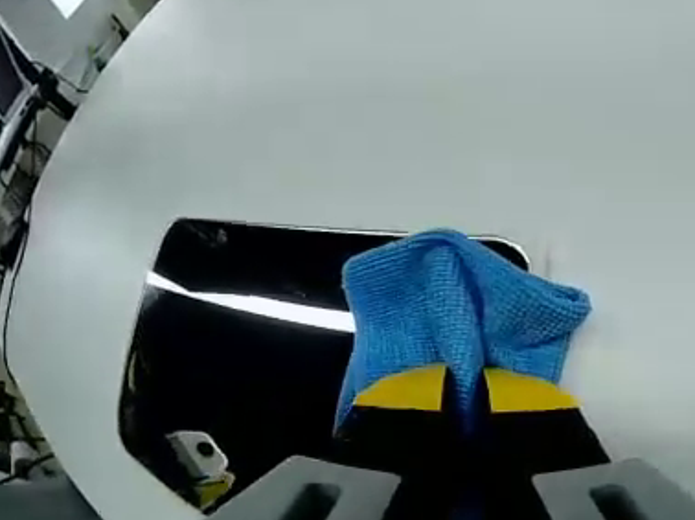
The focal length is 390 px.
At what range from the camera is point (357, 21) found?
0.26 m

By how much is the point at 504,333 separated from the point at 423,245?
0.118 feet

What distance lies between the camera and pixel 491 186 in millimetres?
159

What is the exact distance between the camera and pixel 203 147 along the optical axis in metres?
0.27

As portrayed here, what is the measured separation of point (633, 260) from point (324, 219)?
0.14m

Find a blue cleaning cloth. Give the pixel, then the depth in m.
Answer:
(456,304), 0.107 m

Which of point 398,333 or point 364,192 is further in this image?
point 364,192

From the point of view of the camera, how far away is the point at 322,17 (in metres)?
0.28

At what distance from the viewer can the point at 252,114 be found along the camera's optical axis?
0.26 meters

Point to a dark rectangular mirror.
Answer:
[249,318]

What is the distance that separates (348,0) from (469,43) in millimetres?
139

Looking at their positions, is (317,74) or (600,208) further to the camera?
(317,74)

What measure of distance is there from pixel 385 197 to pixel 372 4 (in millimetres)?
187

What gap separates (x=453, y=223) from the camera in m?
0.16

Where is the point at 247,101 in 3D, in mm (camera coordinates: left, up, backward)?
(80, 113, -268)

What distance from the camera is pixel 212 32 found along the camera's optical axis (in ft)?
1.21

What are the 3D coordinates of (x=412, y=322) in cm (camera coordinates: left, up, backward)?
(-2.0, -2.0, -11.8)

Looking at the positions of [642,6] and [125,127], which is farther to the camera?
[125,127]

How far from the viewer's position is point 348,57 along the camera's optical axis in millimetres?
238
